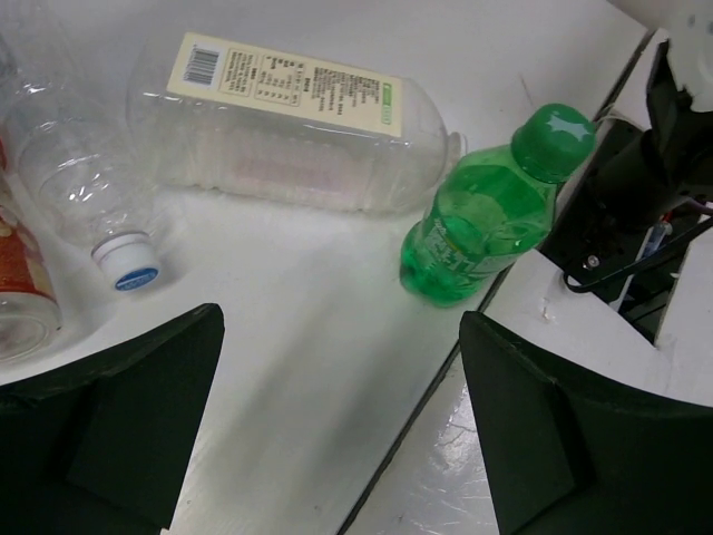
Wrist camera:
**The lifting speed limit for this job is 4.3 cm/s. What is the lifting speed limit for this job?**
The lifting speed limit is 4.3 cm/s.

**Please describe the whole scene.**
Several drink containers are on a white surface, including a green bottle, a large clear bottle with a cream label, and a smaller clear bottle with a white and blue cap. Part of a reddish can shows at the left edge, and some black equipment with cables is at the upper right. Two dark gripper fingers reach in from the bottom.

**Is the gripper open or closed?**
It is open.

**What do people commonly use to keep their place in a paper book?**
A bookmark

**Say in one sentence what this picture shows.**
A gripper's view of plastic bottles and part of a can on a white surface.

**depth check: the point at (22, 280) vs the point at (150, 250), which is farther**
Between the point at (22, 280) and the point at (150, 250), the more distant from the lens is the point at (150, 250).

